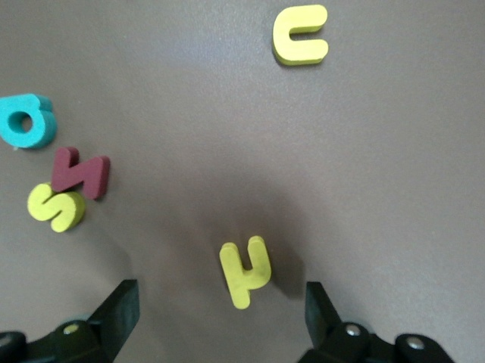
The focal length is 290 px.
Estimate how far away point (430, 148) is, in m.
0.144
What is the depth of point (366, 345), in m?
0.098
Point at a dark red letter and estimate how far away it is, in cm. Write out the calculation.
Pixel: (81, 174)
Opposite edges: (53, 166), (108, 179)
Size in pixels = sqrt((108 - 53)^2 + (179 - 166)^2) = 57 px
Physical size: about 2.6 cm
Distance from the camera = focal length * physical size / size in pixels = 290 * 2.6 / 57 = 13.2 cm
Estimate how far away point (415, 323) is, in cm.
15.6
